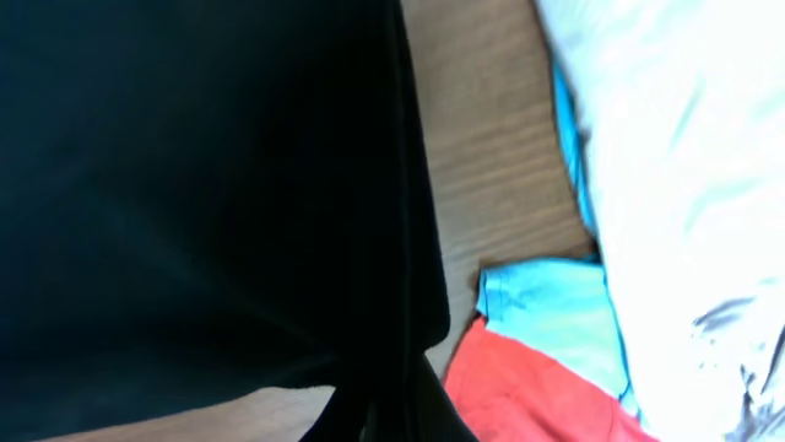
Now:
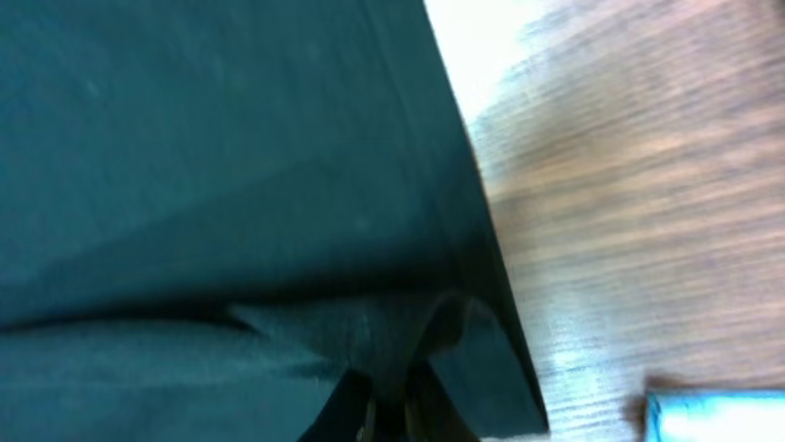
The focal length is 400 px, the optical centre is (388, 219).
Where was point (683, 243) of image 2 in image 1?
[498, 183]
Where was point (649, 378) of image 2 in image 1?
[481, 262]
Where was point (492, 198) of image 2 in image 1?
hidden
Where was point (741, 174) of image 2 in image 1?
[526, 143]
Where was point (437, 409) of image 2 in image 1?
on the gripper
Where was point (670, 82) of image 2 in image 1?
[492, 89]
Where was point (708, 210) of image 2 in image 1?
[510, 163]
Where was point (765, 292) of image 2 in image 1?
[536, 206]
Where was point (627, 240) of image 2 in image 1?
[469, 183]
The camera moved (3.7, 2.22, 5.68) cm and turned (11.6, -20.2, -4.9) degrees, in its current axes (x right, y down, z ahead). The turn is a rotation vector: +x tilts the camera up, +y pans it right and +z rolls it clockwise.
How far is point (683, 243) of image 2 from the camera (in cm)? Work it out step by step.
In image 1: (498, 183)
Lens distortion: small
With the camera's turn undone = (498, 183) rotated by (-11.6, 20.2, 4.9) degrees = (675, 284)
Shift in y = 284 - 243 = 41 px
Pixels from centre = 284 - 219 = 65 px
Depth = (focal length · move down - pixels from centre · move ahead) / shift = (400 · 2.22 - 65 · 5.68) / 41 = (888 - 369.2) / 41 = 518.8 / 41 = 12.7 cm
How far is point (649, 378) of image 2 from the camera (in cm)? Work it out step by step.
In image 1: (481, 262)
Lens distortion: small
With the camera's turn undone = (481, 262) rotated by (-11.6, 20.2, 4.9) degrees = (652, 379)
Shift in x = 652 - 649 = 3 px, too small to triangulate
Depth ≈ 14.0 cm
